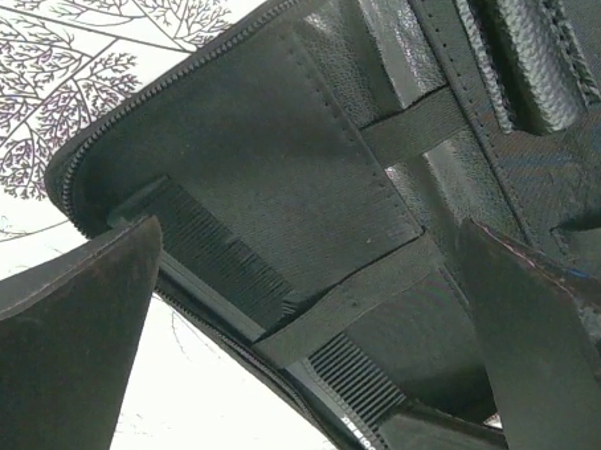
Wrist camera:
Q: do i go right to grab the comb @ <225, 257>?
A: no
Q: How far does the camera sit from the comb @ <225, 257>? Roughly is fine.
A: 170 mm, roughly.
